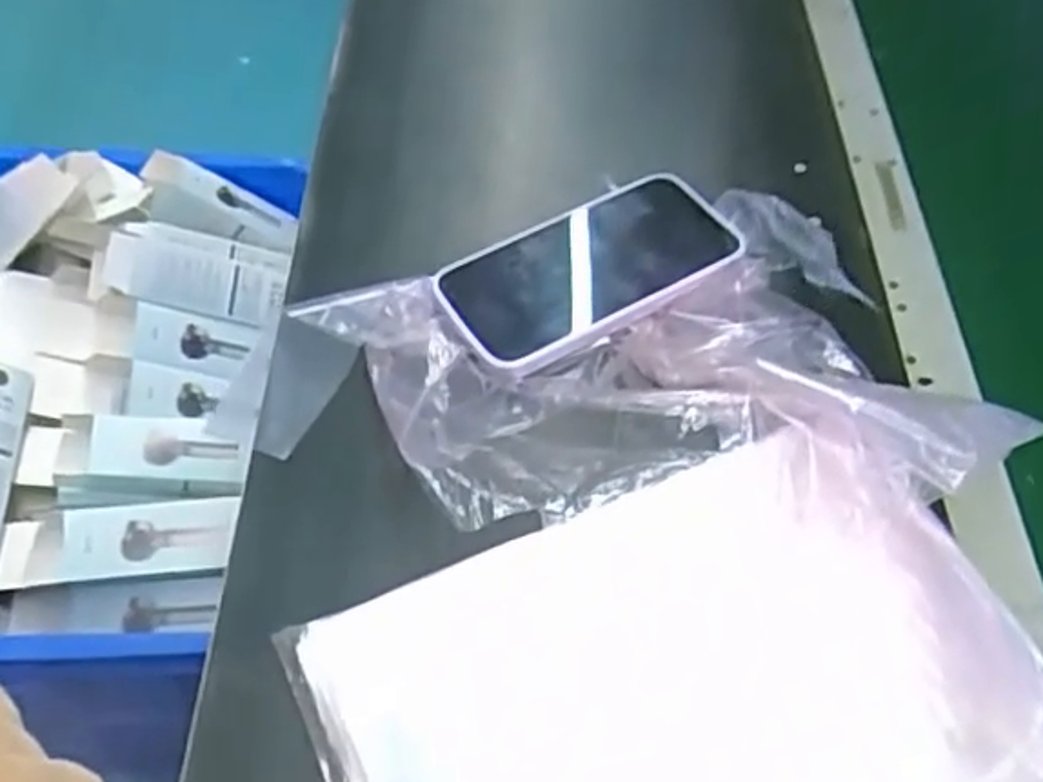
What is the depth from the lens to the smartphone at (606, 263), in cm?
51.6
